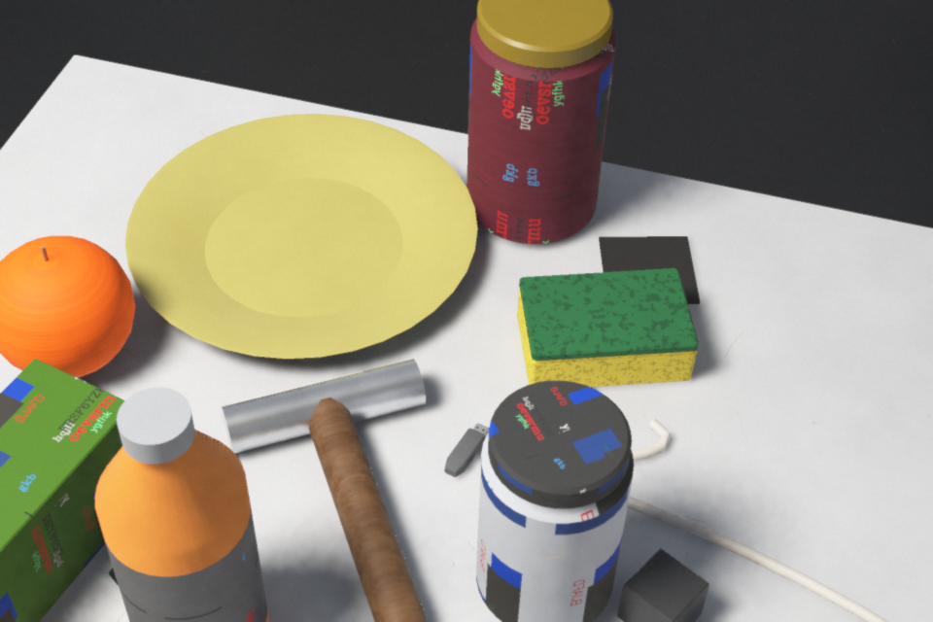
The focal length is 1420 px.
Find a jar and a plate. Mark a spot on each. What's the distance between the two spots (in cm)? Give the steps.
Jar: pixel (552, 503), depth ≈ 62.2 cm
Plate: pixel (300, 235), depth ≈ 89.0 cm
Offset across the image ≈ 19.4 cm
Depth offset = 89.0 - 62.2 = 26.8 cm
Total distance = √(offset across the image² + depth offset²) = √(19.4² + 26.8²) = 33.1 cm
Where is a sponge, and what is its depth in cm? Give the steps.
Pixel: (606, 328)
Edges: (520, 334), (692, 324)
Size in the image = √((692 - 520)² + (334 - 324)²) = 172 px
Physical size ≈ 9.8 cm
Depth = focal length · physical size / size in the image = 1420 · 9.8 / 172 = 80.9 cm
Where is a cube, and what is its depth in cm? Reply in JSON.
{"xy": [663, 592], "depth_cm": 69.0}
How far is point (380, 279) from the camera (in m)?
0.866
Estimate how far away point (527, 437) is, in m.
0.634
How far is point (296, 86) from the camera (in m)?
2.285
